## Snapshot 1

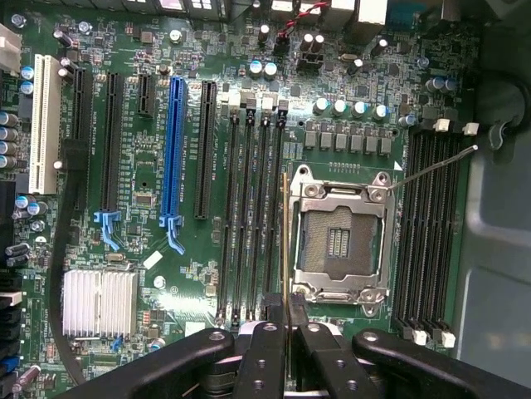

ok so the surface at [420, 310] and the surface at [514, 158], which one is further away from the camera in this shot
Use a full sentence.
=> Given the surface at [420, 310] and the surface at [514, 158], the farther one from the lens is the surface at [420, 310].
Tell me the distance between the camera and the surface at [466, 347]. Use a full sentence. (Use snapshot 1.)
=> The distance between the lens and the surface at [466, 347] is 8.9 inches.
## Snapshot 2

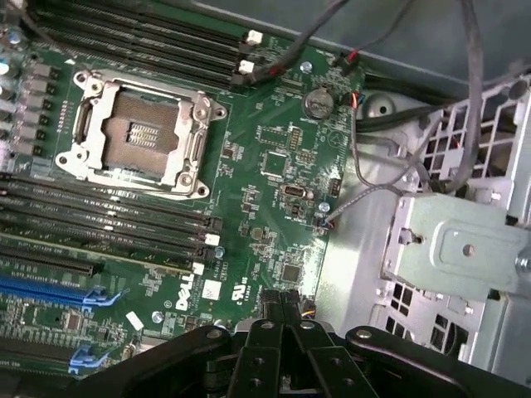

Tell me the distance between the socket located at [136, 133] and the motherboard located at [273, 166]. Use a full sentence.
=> The estimated distance from the motherboard located at [273, 166] to the socket located at [136, 133] is 3.8 inches.
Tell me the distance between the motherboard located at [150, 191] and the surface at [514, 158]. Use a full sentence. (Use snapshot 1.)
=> The motherboard located at [150, 191] and the surface at [514, 158] are 9.2 inches apart.
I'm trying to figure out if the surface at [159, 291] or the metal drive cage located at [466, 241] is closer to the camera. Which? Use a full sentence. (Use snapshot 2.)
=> Between the surface at [159, 291] and the metal drive cage located at [466, 241], the one that comes first in depth is the metal drive cage located at [466, 241].
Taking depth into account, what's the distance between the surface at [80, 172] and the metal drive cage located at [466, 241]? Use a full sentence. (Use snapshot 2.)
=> The distance from the surface at [80, 172] to the metal drive cage located at [466, 241] is 9.3 inches.
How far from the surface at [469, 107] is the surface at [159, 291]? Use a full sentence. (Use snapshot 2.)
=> The real-world distance between the surface at [159, 291] and the surface at [469, 107] is approximately 8.6 inches.
